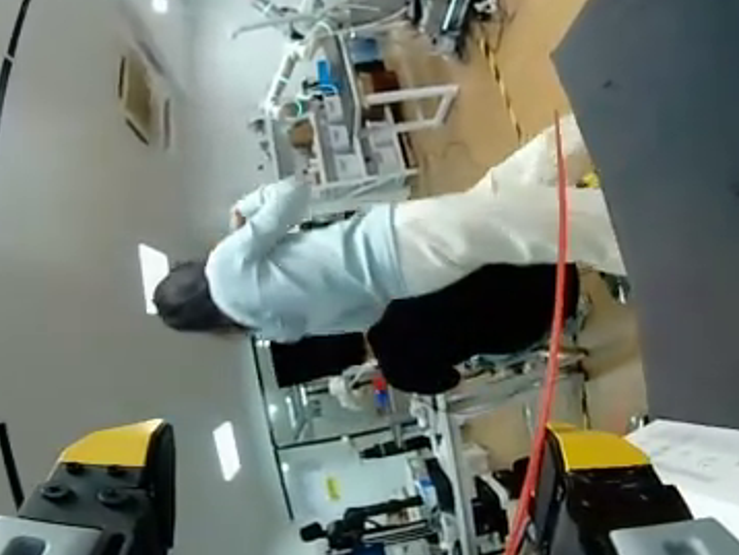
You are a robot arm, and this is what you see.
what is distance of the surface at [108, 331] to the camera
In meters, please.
2.49m.
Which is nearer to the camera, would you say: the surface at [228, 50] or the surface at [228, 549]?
The surface at [228, 549].
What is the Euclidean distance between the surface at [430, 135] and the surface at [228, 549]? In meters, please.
4.46m.
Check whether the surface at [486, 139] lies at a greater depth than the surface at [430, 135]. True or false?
False.
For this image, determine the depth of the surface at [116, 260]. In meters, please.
2.76m.
